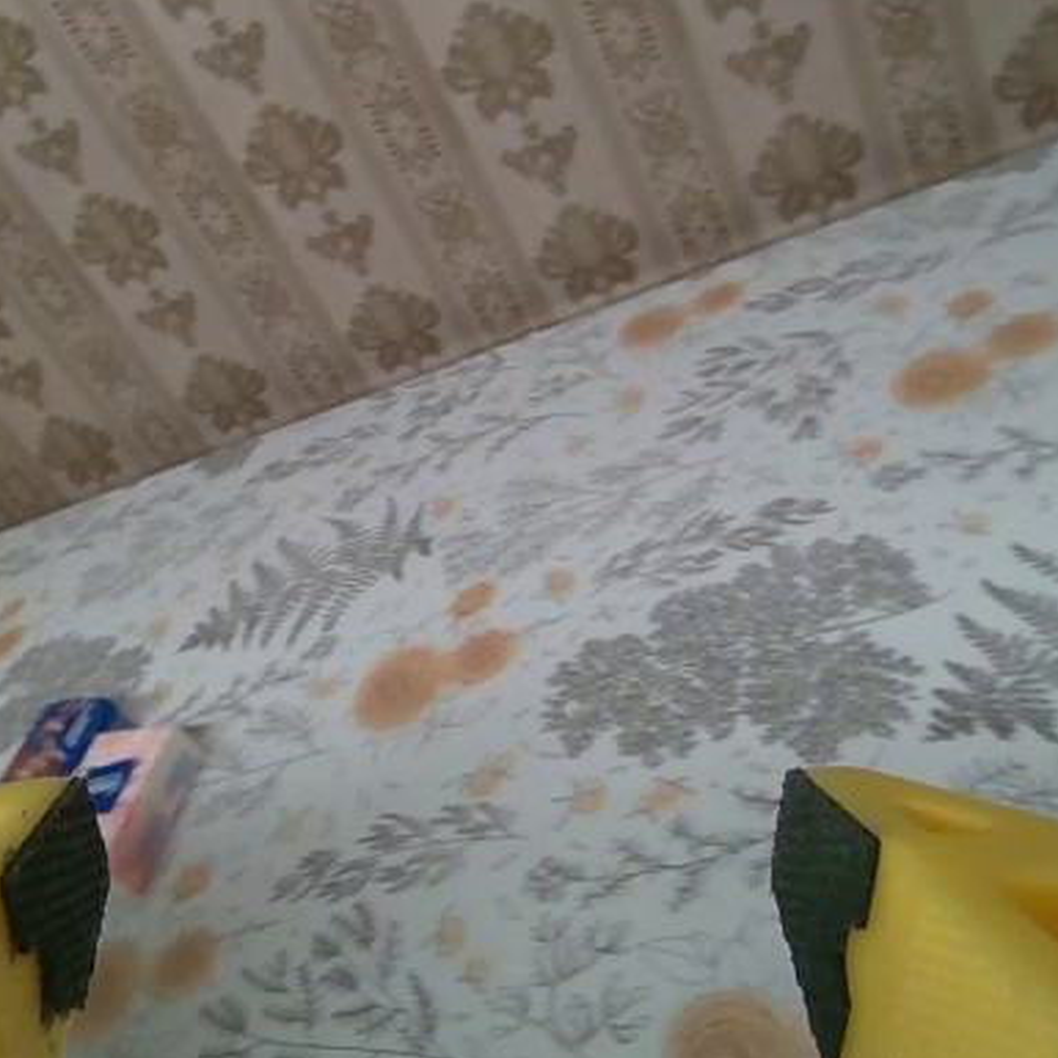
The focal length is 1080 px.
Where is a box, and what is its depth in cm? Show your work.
Position in the image: (139, 772)
Edge pixels: (86, 781), (174, 819)
Span in the image = √((174 − 86)² + (819 − 781)²) = 96 px
Physical span ≈ 4.5 cm
Depth = focal length × physical span ÷ span in the image = 1080 × 4.5 ÷ 96 = 50.6 cm
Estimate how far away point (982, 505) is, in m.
0.42
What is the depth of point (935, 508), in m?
0.43
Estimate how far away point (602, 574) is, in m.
0.49
